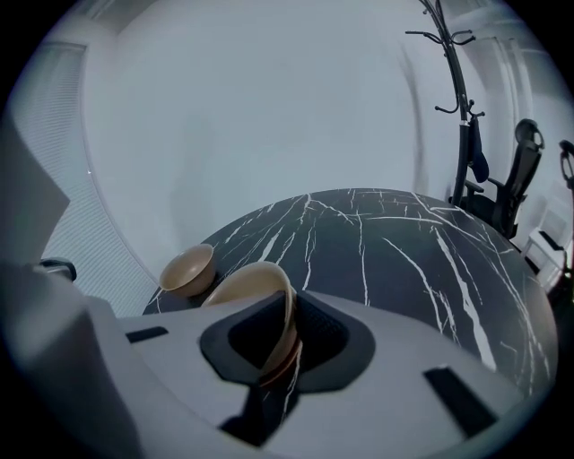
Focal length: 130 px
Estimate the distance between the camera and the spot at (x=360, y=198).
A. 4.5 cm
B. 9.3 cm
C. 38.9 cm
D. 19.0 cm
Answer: C
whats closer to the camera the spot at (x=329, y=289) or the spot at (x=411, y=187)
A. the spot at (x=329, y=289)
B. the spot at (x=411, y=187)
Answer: A
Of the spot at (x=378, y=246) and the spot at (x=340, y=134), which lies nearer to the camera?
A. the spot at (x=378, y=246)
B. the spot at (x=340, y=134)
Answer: A
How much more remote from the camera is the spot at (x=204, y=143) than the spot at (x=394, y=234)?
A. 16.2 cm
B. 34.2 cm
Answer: B
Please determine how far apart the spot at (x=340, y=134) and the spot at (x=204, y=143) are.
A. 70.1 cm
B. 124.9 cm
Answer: A
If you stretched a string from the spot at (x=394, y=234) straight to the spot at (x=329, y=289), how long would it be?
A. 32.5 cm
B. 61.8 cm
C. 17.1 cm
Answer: C
